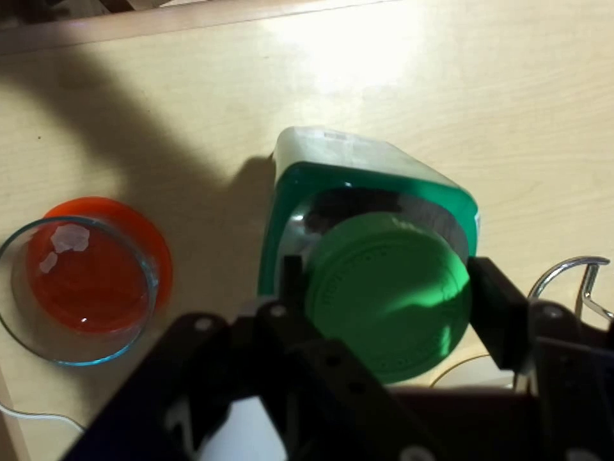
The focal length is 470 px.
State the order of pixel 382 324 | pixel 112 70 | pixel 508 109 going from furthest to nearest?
pixel 508 109, pixel 112 70, pixel 382 324

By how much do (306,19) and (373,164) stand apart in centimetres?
33.1

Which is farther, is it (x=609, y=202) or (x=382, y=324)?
(x=609, y=202)

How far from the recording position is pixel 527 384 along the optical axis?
10.4cm

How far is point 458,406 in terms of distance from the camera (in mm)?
92

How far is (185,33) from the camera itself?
1.518ft

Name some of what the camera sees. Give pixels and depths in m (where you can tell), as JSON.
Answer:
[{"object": "glass bowl", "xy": [104, 355]}, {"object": "metal stand", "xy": [588, 276], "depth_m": 0.561}, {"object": "green cap", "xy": [387, 301], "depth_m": 0.146}]

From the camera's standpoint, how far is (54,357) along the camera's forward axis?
46.3 centimetres

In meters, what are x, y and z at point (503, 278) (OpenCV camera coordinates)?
(0.060, 0.015, 0.146)

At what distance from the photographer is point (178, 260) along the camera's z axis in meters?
0.516

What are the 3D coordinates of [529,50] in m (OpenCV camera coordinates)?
(0.230, -0.187, 0.492)

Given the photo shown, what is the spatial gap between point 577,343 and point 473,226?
75 millimetres

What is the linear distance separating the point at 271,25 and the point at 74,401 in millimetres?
482

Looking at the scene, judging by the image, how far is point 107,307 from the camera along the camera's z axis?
0.514 m

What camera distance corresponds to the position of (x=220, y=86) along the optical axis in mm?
476

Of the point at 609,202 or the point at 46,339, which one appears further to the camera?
the point at 609,202

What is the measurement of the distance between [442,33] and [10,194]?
0.478 meters

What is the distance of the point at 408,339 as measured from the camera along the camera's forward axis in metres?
0.150
